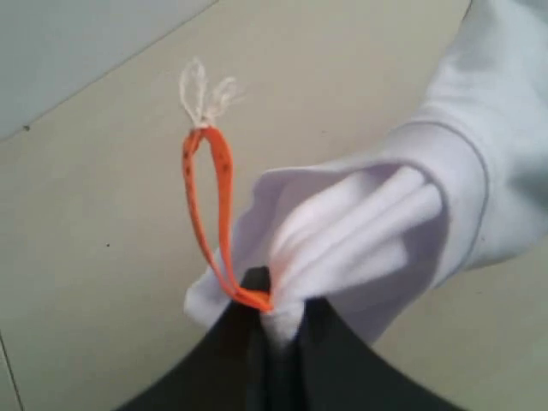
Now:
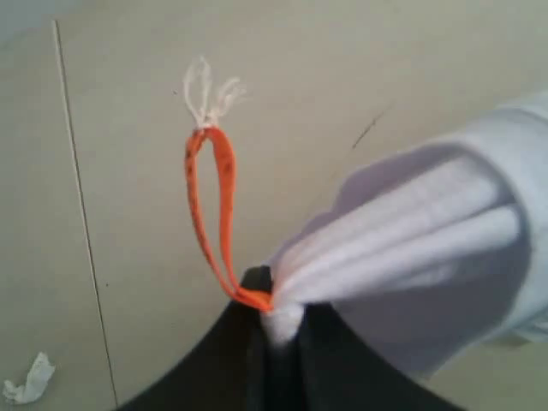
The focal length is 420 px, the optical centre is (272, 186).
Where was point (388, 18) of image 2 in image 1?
[314, 139]
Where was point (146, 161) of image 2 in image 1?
[81, 333]
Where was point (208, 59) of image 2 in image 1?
[135, 203]
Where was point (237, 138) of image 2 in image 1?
[184, 286]
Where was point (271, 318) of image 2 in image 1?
moved
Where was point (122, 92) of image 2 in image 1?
[39, 254]
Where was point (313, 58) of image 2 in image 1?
[249, 187]
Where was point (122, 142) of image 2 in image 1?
[46, 315]
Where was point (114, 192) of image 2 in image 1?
[46, 379]
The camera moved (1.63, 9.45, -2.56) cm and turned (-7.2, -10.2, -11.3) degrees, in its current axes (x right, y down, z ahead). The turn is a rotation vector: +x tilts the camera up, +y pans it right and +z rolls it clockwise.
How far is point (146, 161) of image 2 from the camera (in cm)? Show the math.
In image 1: (81, 333)
Lens distortion: small
Corrected for the turn = (81, 333) rotated by (7.2, 10.2, 11.3) degrees = (152, 240)
Parallax in y = 240 - 161 = 79 px
Pixels from centre = 240 - 186 = 54 px
Depth = (focal length * move down - pixels from centre * move ahead) / parallax = (420 * 9.45 - 54 * (-2.56)) / 79 = (3969 - (-138.24)) / 79 = 4107.24 / 79 = 52.0 cm
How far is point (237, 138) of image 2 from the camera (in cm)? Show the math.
In image 1: (184, 286)
Lens distortion: small
Corrected for the turn = (184, 286) rotated by (7.2, 10.2, 11.3) degrees = (249, 219)
Parallax in y = 219 - 138 = 81 px
Pixels from centre = 219 - 186 = 33 px
Depth = (focal length * move down - pixels from centre * move ahead) / parallax = (420 * 9.45 - 33 * (-2.56)) / 81 = (3969 - (-84.48)) / 81 = 4053.48 / 81 = 50.0 cm
